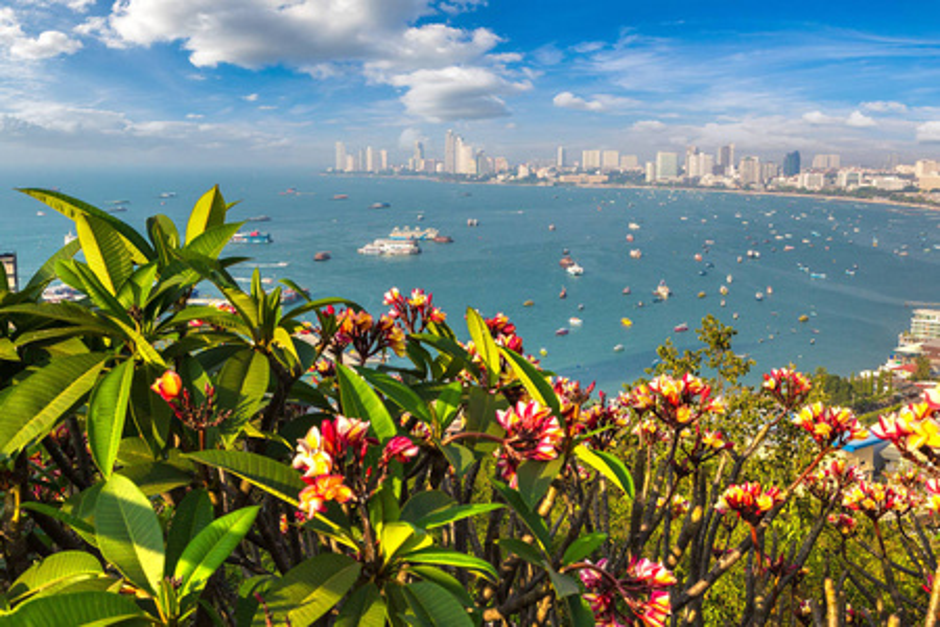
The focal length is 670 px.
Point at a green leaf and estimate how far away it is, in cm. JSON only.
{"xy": [88, 210], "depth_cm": 125.9}
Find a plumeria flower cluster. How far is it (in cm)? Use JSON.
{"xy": [341, 462], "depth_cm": 96.7}
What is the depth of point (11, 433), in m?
0.996
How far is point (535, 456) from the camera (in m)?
1.171
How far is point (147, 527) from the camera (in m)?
0.961
